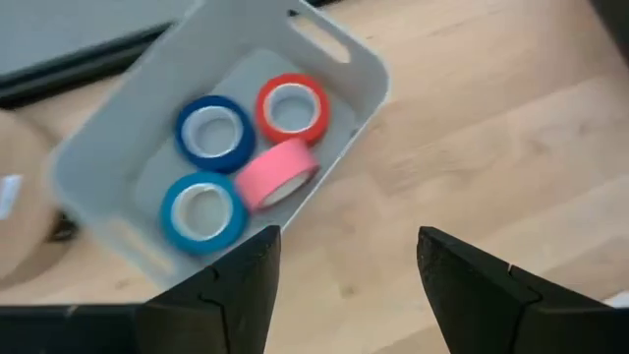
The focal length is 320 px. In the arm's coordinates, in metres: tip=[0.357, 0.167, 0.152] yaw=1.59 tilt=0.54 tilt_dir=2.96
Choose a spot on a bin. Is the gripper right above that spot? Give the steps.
Bin: at (366, 73)
Spot straight below the gripper: (308, 237)
Offset right in the image: about 0.034 m
Offset up in the image: about 0.110 m
Image right, in the arm's axes = (cos(yaw), sin(yaw)) = (cos(1.59), sin(1.59)) = (-0.019, 1.000)
Image up, in the arm's axes = (-sin(yaw), cos(yaw)) = (-1.000, -0.019)
Move = offset right * image right + offset up * image up = 0.034 * (-0.019, 1.000) + 0.110 * (-1.000, -0.019) = (-0.111, 0.032) m
New position = tip + move = (0.357, 0.167) + (-0.111, 0.032) = (0.246, 0.199) m
Length of the move = sqrt((-0.111)^2 + 0.032^2) = 0.116 m
Lined up (within 0.02 m)? 0.116 >= 0.02, so no
